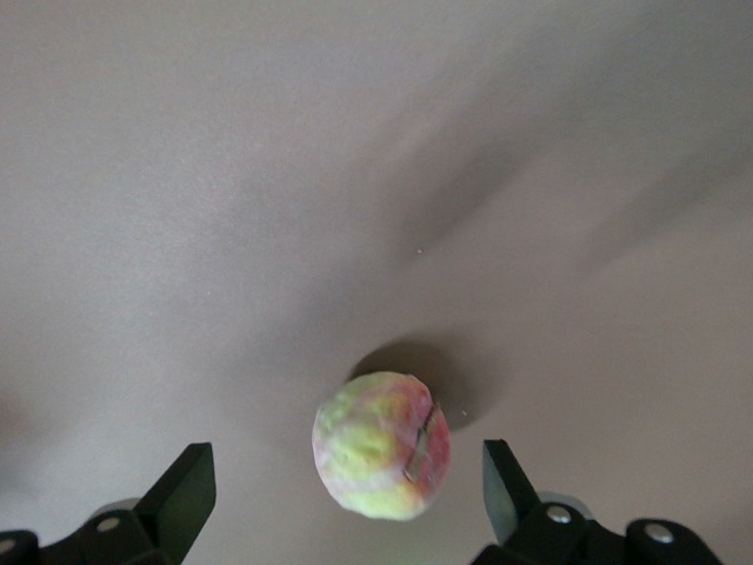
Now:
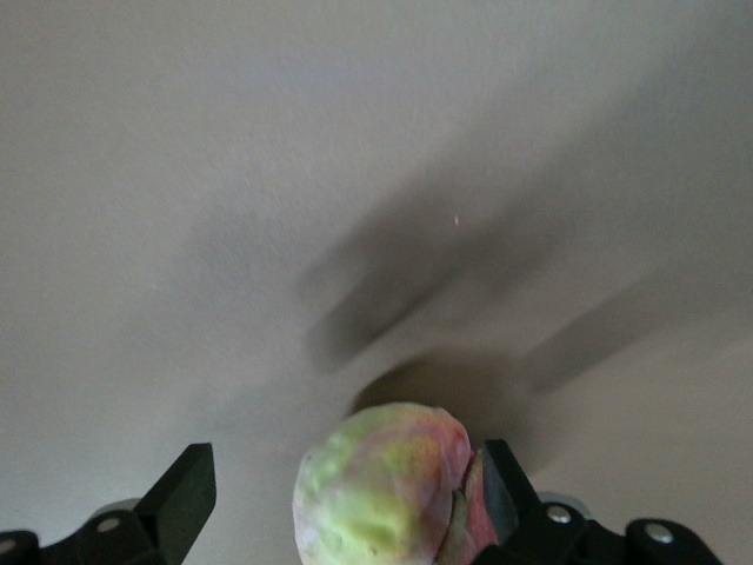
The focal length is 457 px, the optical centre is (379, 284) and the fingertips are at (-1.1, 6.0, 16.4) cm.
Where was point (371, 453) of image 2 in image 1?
[365, 403]
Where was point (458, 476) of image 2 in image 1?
[422, 418]
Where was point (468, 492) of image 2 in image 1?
[429, 429]
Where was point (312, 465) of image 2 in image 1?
[325, 413]
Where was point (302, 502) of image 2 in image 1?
[320, 436]
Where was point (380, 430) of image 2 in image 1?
[370, 389]
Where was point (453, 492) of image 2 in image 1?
[418, 428]
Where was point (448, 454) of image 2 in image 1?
[415, 404]
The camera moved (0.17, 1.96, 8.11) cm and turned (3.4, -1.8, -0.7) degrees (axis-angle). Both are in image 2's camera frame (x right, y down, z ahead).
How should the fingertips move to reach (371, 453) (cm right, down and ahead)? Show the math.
In image 1: (365, 403)
Lens distortion: small
With the camera's turn undone = (365, 403) rotated by (-3.4, 1.8, 0.7) degrees = (378, 432)
Disparity in y = 432 - 453 = -21 px
Pixels from centre = 432 - 284 = 148 px
Depth = (focal length * move down - pixels from centre * move ahead) / disparity = (457 * 1.96 - 148 * 8.11) / (-21) = (895.72 - 1200.28) / (-21) = -304.56 / (-21) = 14.5 cm
Right of the camera = (x - centre x) * depth / focal length = (371 - 379) * 14.5 / 457 = -0.3 cm
Down from the camera = (y - centre y) * depth / focal length = (453 - 284) * 14.5 / 457 = 5.4 cm
From the fingertips = (right, down, depth) - fingertips = (-0.3, 5.4, 14.5) - (-1.1, 6.0, 16.4) = (0.8, -0.6, -1.9) cm
Between the fingers? yes
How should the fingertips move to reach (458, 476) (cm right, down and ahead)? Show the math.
In image 1: (422, 418)
Lens distortion: small
With the camera's turn undone = (422, 418) rotated by (-3.4, 1.8, 0.7) degrees = (436, 449)
Disparity in y = 449 - 476 = -27 px
Pixels from centre = 449 - 284 = 165 px
Depth = (focal length * move down - pixels from centre * move ahead) / disparity = (457 * 1.96 - 165 * 8.11) / (-27) = (895.72 - 1338.15) / (-27) = -442.43 / (-27) = 16.4 cm
Right of the camera = (x - centre x) * depth / focal length = (458 - 379) * 16.4 / 457 = 2.8 cm
Down from the camera = (y - centre y) * depth / focal length = (476 - 284) * 16.4 / 457 = 6.9 cm
From the fingertips = (right, down, depth) - fingertips = (2.8, 6.9, 16.4) - (-1.1, 6.0, 16.4) = (3.9, 0.9, 0.0) cm
Between the fingers? maybe
